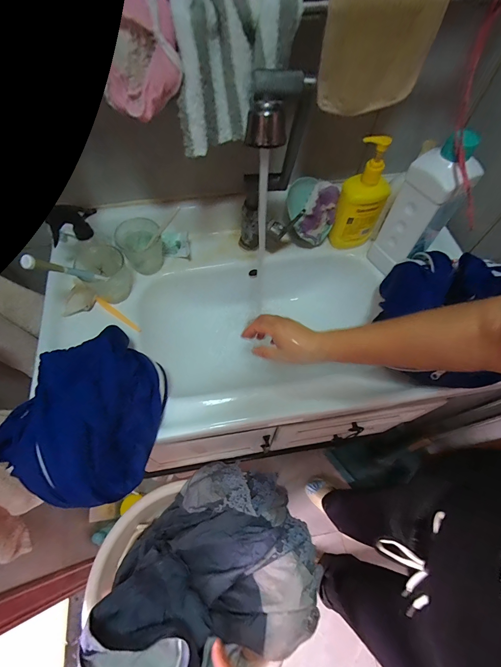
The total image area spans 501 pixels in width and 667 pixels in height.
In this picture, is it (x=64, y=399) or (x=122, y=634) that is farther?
(x=122, y=634)

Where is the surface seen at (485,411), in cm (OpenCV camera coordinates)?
(55.1, 18.9, 70.1)

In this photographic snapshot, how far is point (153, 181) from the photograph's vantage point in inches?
23.88

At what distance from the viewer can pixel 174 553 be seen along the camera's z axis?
541 mm

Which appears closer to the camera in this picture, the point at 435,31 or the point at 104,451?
the point at 104,451

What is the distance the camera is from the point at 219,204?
634mm

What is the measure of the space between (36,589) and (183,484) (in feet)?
1.237

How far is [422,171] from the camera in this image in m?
0.453

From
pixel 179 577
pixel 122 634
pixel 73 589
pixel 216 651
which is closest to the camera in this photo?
pixel 216 651

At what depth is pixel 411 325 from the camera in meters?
0.361

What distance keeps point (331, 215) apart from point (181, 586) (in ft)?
2.451

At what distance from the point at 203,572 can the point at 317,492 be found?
24.84 inches

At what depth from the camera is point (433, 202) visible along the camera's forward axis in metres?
0.466

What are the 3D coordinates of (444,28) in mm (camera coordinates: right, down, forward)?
(250, -391, 425)

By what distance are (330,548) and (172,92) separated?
4.122 ft

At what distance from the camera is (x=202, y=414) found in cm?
45.2

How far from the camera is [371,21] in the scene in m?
0.374

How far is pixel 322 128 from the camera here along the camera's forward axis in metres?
0.489

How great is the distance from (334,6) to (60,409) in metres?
0.569

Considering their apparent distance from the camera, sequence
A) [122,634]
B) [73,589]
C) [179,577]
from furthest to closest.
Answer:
[73,589]
[179,577]
[122,634]

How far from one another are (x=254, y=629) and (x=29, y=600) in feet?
1.482

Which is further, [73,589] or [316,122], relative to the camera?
[73,589]

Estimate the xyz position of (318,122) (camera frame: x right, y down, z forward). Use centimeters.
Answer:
(10.2, -31.5, 47.9)
